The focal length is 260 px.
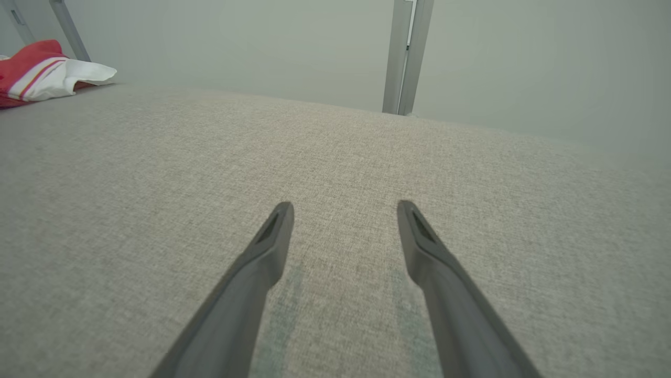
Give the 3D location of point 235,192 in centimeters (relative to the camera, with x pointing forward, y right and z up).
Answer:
(16.2, -6.2, -0.3)

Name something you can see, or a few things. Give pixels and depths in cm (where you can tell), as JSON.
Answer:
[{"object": "grey metal post", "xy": [406, 52], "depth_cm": 49.7}, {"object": "garment", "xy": [42, 73]}]

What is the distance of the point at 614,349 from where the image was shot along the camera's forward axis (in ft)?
0.31

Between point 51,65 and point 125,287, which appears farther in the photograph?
point 51,65

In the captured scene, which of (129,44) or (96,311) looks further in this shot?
(129,44)

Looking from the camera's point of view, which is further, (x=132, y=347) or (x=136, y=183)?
(x=136, y=183)

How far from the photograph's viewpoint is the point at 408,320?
0.10 m

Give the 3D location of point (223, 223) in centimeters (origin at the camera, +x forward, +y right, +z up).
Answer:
(14.2, -6.1, -2.0)

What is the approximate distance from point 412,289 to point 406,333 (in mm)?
19

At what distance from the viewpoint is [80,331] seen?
0.322ft

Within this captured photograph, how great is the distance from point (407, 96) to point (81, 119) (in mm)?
514

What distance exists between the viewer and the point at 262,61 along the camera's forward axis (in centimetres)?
58.9

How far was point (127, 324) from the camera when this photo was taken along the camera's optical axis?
10.1 cm

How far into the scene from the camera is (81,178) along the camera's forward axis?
0.17 m

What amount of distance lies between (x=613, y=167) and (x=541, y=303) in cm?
18.5

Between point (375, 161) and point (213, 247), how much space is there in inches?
4.83

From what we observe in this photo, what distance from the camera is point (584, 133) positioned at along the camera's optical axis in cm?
47.7

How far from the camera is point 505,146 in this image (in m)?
0.23
